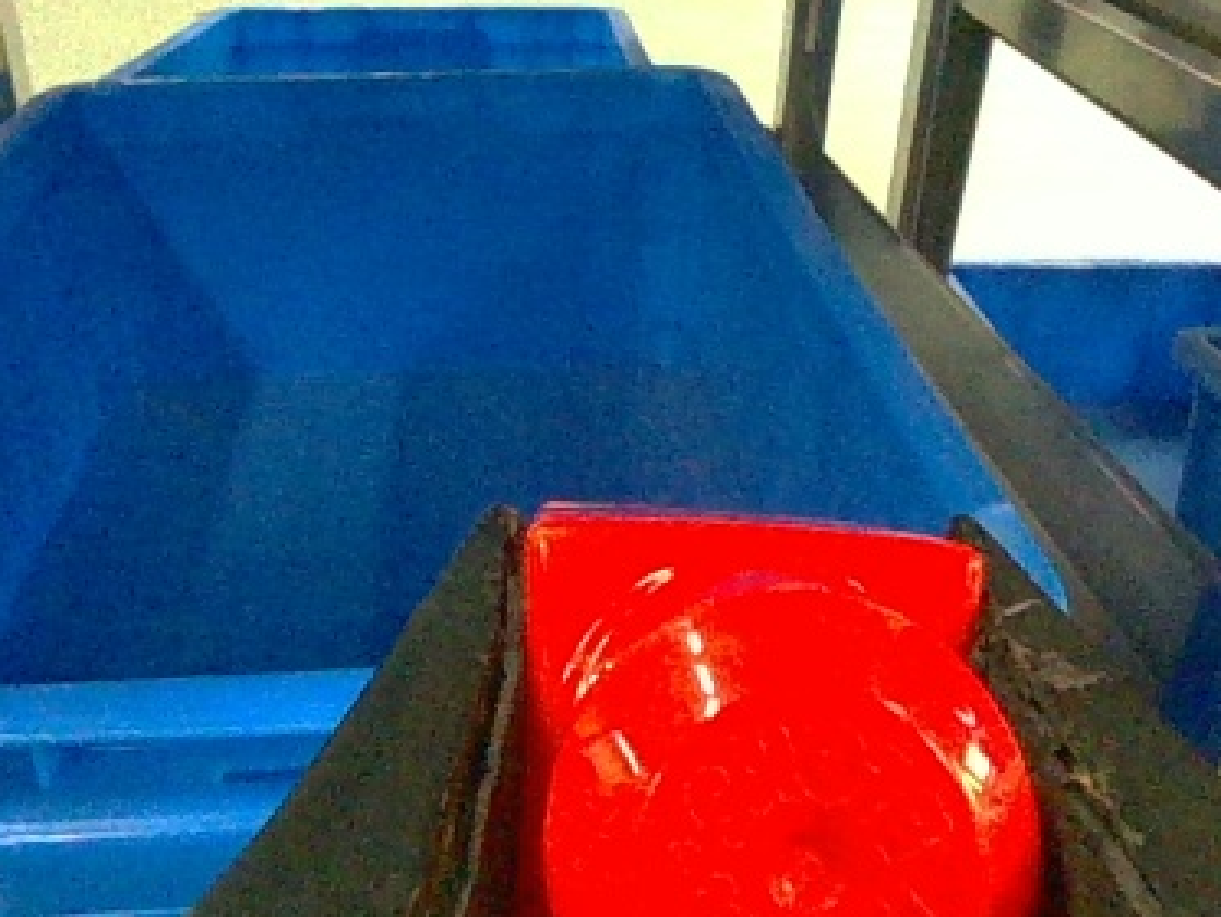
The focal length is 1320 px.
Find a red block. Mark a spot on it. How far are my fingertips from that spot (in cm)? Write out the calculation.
Where the fingertips would meet: at (705, 569), depth ≈ 10.1 cm
Red block: at (764, 771), depth ≈ 6.8 cm
Ahead = object depth - fingertip depth = 6.8 - 10.1 = -3.3 cm
Right of the fingertips ≈ 0.0 cm
Down from the fingertips ≈ 0.3 cm
Total distance = √(ahead² + right² + down²) = √((-3.3)² + 0.0² + 0.3²) = 3.3 cm
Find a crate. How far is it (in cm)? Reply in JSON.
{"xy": [345, 407], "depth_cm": 67.0}
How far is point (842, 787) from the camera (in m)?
0.07
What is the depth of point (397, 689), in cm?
7.6
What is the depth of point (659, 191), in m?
0.67
